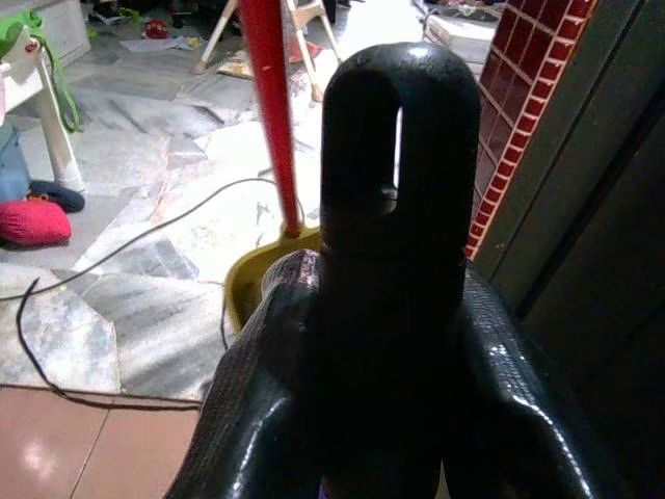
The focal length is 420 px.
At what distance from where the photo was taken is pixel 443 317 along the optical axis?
6.1cm

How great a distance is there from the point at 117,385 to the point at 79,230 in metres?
0.487

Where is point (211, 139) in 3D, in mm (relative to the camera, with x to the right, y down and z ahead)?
(-434, -385, 1509)

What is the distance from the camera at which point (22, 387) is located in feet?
2.642

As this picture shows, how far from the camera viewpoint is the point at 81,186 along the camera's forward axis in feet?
3.984

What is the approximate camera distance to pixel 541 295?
637 mm

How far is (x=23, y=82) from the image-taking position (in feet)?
3.151

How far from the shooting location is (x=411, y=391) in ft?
0.209

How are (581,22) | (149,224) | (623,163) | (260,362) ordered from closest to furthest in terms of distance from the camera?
(260,362) < (581,22) < (623,163) < (149,224)

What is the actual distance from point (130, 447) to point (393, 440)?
33.82 inches

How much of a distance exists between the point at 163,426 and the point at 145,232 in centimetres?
53.9

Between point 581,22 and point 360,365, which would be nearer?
point 360,365

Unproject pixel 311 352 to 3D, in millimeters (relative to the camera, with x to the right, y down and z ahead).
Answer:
(-3, 15, 61)

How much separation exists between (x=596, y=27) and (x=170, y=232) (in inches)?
40.45

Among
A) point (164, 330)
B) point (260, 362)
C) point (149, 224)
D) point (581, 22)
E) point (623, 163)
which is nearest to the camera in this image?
point (260, 362)

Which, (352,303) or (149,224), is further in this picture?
(149,224)

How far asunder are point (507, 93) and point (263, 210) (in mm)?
843

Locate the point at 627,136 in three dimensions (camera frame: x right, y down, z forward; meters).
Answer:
(0.332, -0.124, 0.472)

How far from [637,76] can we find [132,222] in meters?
1.128

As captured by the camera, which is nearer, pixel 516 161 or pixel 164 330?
pixel 516 161

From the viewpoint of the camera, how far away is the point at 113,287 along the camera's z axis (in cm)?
99.0

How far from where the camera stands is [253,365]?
0.186 feet

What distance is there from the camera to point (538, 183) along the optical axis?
1.740 ft
